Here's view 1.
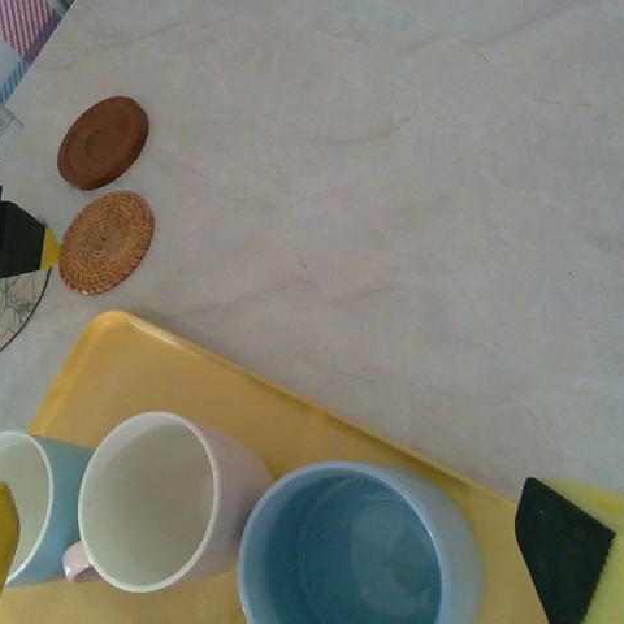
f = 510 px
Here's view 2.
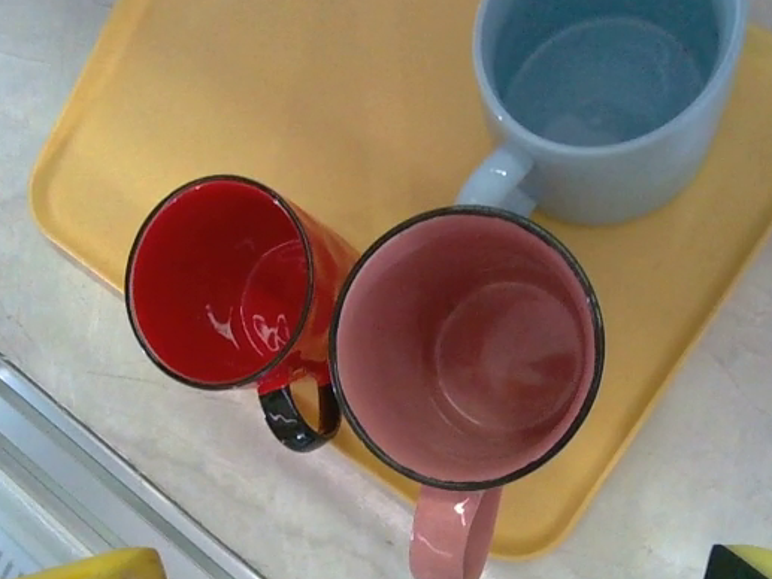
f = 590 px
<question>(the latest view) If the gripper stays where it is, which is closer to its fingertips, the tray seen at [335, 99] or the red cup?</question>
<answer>red cup</answer>
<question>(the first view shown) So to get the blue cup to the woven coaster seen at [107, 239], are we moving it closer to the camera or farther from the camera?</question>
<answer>farther</answer>
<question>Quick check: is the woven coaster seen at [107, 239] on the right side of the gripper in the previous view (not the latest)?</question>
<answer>no</answer>
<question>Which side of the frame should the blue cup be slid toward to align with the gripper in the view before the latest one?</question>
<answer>left</answer>
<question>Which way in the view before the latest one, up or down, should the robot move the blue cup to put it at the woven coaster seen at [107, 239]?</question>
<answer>up</answer>
